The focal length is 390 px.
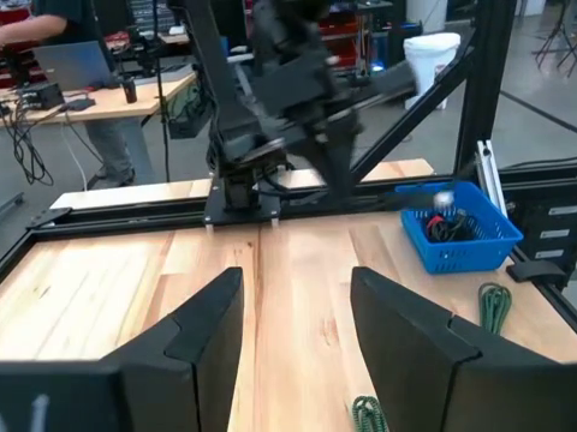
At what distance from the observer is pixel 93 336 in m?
0.452

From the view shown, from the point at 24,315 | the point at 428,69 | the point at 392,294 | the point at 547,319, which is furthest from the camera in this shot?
the point at 428,69

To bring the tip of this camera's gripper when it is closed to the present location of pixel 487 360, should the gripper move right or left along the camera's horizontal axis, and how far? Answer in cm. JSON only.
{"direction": "right", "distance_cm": 2.7}

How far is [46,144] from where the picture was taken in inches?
134.19

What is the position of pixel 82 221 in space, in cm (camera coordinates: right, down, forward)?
(-37.4, 1.0, 68.0)

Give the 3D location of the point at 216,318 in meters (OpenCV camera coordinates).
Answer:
(-0.014, 0.019, 0.072)

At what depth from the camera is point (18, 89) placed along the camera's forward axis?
1933 mm

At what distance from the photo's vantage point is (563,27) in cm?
463.2

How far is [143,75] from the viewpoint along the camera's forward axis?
2061mm

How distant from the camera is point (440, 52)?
327.9cm

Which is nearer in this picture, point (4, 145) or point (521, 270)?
point (521, 270)

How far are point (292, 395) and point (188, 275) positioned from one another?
238 mm

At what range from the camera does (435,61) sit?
331.7 cm

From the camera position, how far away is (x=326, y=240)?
589 millimetres

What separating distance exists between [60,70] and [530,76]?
14.280ft

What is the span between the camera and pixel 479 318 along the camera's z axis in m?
0.444

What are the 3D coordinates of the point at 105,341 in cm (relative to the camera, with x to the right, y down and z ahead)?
(-21.7, 14.9, 44.4)

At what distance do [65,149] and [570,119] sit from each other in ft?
13.469

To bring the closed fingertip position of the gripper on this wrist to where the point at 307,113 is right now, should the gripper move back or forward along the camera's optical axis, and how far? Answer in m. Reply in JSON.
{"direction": "forward", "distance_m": 0.232}

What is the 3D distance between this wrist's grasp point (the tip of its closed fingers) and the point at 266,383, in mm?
315

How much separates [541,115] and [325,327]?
349.2 centimetres

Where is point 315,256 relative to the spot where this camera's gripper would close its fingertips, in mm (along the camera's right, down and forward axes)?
(34, 38, 450)

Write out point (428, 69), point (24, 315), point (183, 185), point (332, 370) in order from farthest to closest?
point (428, 69) → point (183, 185) → point (24, 315) → point (332, 370)

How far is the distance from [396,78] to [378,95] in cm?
1.9

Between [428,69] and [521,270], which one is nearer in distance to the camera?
[521,270]

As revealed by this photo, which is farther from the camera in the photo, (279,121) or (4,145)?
(4,145)

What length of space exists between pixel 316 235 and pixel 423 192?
17.1cm
